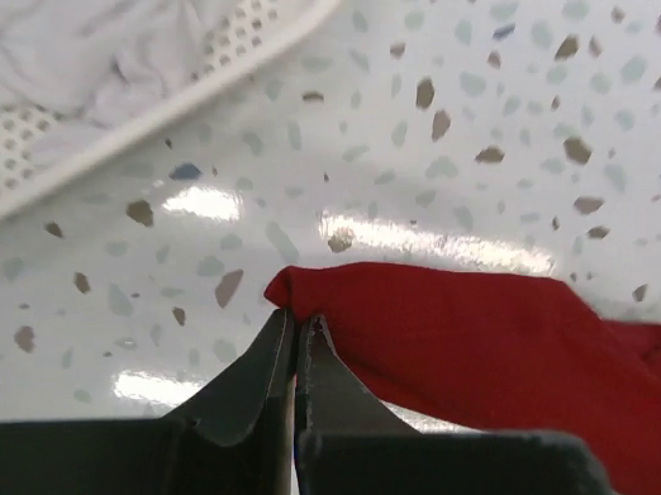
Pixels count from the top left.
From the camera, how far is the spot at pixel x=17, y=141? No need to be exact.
approximately 30cm

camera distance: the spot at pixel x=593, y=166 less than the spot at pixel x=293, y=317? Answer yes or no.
no

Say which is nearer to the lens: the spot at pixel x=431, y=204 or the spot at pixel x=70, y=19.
the spot at pixel x=70, y=19

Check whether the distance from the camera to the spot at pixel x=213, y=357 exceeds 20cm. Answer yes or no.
yes

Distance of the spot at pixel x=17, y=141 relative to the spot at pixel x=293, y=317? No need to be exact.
approximately 26cm

